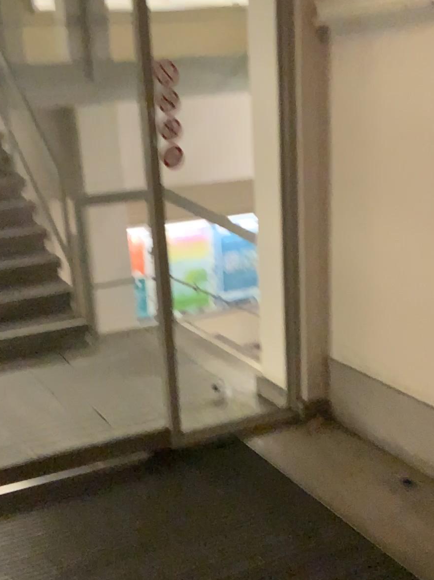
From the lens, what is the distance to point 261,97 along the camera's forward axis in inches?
139

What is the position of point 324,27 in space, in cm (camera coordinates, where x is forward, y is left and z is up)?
(335, -45, 108)

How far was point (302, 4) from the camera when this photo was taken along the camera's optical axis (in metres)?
3.34

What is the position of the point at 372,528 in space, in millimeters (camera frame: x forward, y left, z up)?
(2785, -561, -857)

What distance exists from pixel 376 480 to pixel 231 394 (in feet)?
3.61

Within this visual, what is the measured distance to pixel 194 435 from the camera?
3.65m

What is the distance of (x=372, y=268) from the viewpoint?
332 centimetres

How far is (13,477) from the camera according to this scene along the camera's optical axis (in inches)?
134

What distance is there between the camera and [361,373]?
351 centimetres

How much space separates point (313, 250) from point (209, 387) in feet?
3.41

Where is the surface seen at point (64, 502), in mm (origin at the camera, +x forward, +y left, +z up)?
(3152, 618, -863)

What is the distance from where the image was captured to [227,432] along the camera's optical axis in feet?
12.2

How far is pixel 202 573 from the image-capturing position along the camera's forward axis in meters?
2.60

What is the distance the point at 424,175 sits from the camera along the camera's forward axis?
2932mm
